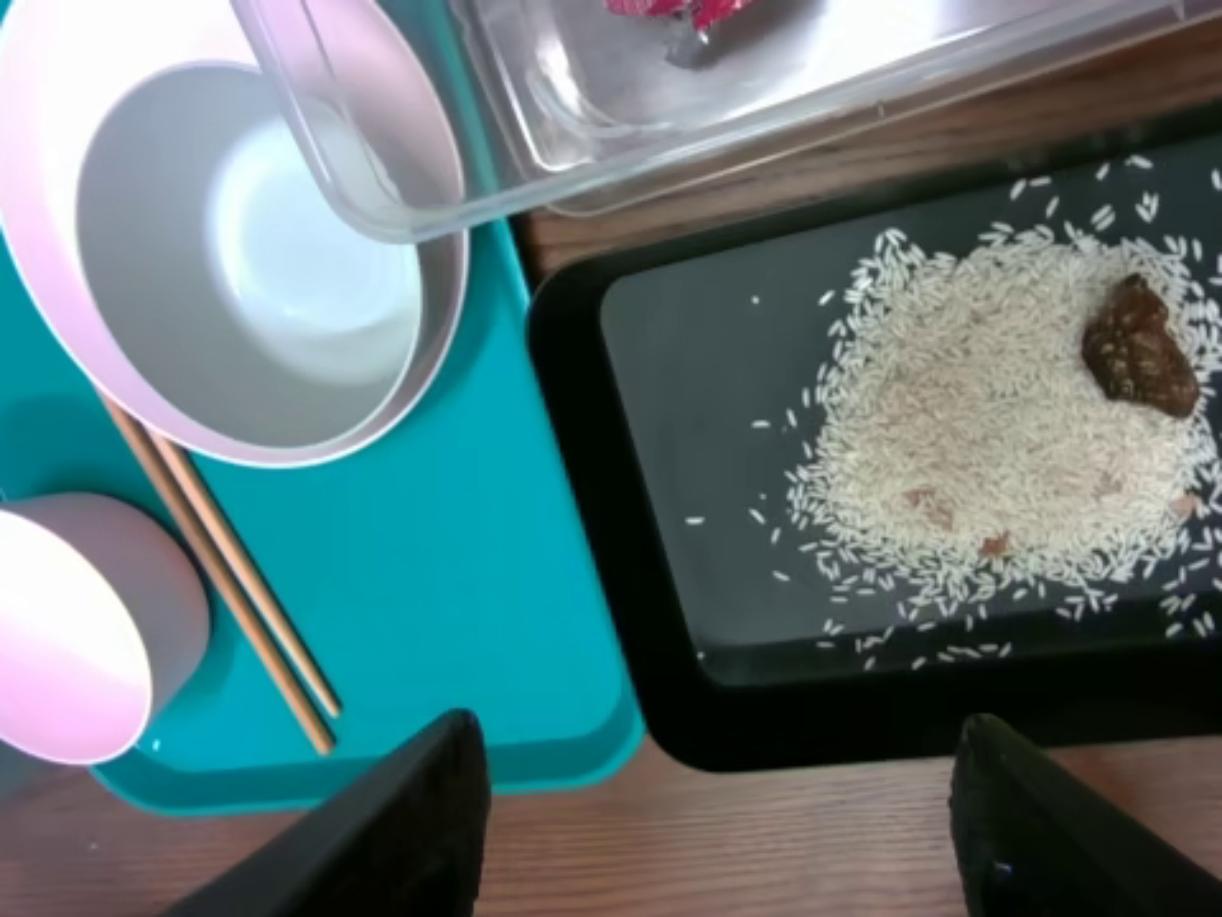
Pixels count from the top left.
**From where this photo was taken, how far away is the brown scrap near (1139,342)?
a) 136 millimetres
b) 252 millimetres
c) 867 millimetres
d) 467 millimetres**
b

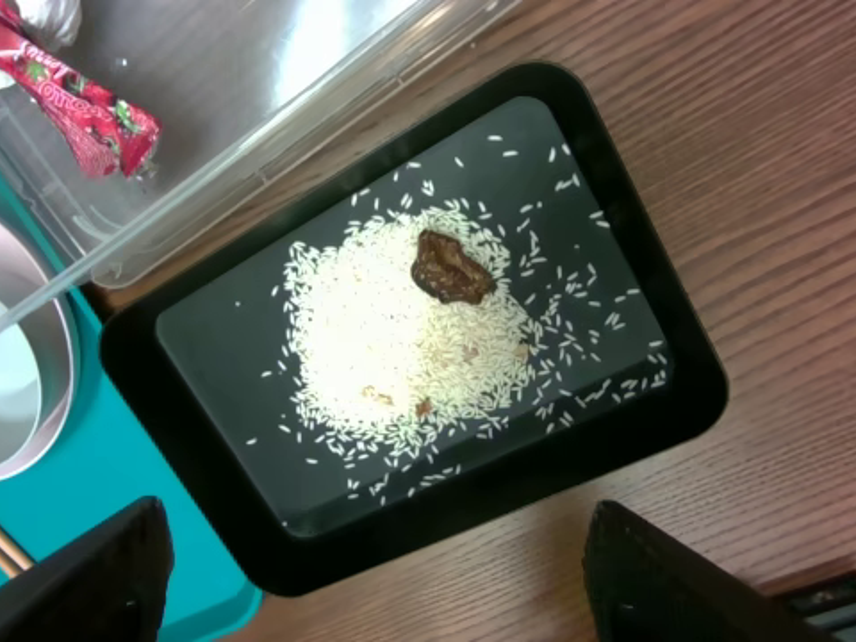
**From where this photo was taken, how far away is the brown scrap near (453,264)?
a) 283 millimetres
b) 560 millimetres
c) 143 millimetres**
a

